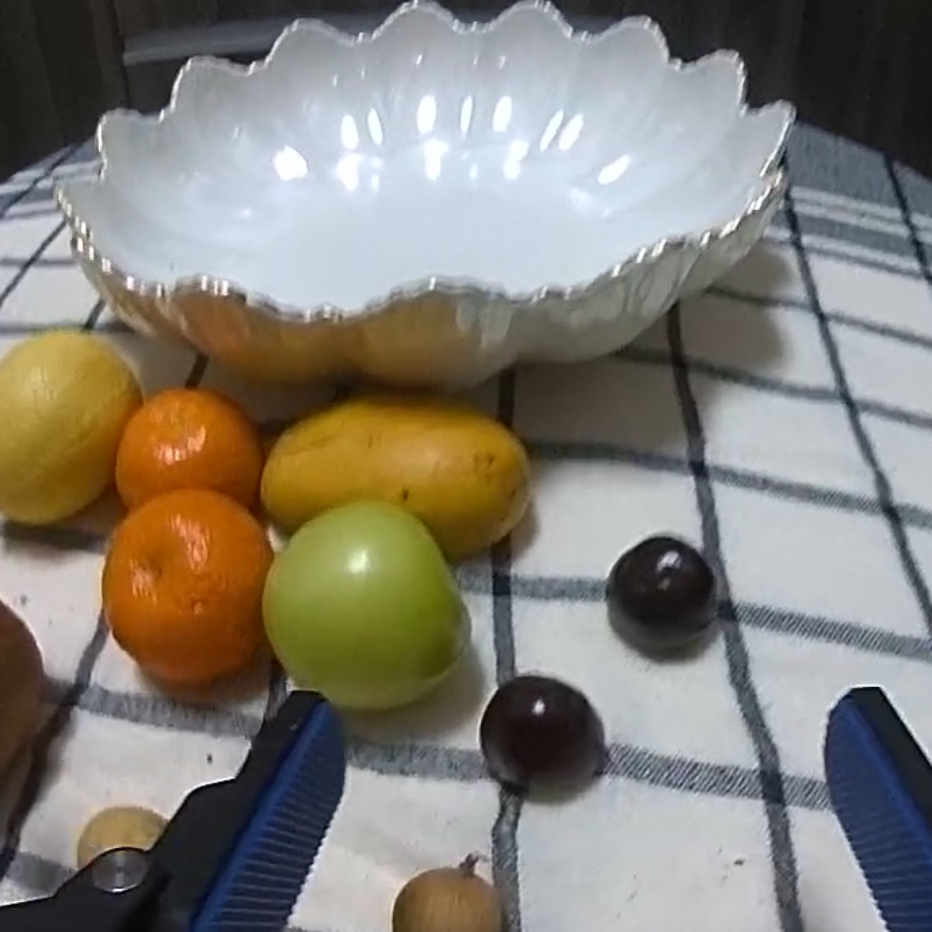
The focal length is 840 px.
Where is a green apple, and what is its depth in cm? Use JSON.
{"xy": [363, 612], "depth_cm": 17.1}
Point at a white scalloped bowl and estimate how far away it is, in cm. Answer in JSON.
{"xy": [431, 197], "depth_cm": 36.9}
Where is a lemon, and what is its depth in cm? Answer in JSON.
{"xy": [54, 405], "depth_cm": 20.6}
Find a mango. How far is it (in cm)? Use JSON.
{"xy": [438, 459], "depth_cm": 21.4}
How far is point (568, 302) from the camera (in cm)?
22.1
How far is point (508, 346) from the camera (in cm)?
23.0
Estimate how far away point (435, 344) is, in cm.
21.8
